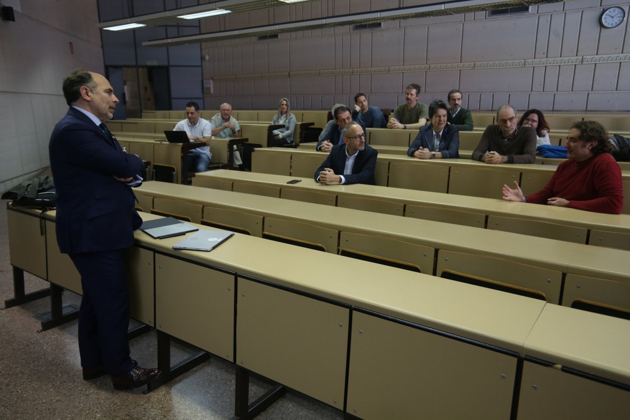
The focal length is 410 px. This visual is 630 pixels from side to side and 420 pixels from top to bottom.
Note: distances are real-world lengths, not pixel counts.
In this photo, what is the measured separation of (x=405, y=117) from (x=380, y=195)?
324cm

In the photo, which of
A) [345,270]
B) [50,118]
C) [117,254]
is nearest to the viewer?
[345,270]

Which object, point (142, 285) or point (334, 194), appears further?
point (334, 194)

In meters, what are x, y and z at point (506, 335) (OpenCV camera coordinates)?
(0.52, 0.34, 1.11)

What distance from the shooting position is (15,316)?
2789 mm

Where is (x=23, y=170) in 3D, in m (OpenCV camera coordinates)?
(-4.99, -0.68, 7.03)

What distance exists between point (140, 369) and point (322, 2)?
9.32 meters

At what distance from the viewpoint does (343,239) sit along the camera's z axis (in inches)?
83.7

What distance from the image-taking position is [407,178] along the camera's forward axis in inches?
148

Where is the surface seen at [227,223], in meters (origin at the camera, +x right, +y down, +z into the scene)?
(-0.54, 0.08, 2.54)

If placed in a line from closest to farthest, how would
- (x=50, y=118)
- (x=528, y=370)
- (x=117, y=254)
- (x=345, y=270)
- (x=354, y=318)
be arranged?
1. (x=528, y=370)
2. (x=354, y=318)
3. (x=345, y=270)
4. (x=117, y=254)
5. (x=50, y=118)

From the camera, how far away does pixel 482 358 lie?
1126 mm

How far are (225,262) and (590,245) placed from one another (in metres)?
1.83

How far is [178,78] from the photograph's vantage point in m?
12.2

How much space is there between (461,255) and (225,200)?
1635 millimetres

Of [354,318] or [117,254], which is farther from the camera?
[117,254]

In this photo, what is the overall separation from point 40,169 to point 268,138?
15.2ft

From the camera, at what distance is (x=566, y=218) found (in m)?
2.28

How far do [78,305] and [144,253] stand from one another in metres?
1.37

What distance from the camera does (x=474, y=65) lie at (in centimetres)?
784

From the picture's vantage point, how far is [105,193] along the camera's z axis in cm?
181

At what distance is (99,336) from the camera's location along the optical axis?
6.35 feet

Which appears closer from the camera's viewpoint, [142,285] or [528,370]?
[528,370]
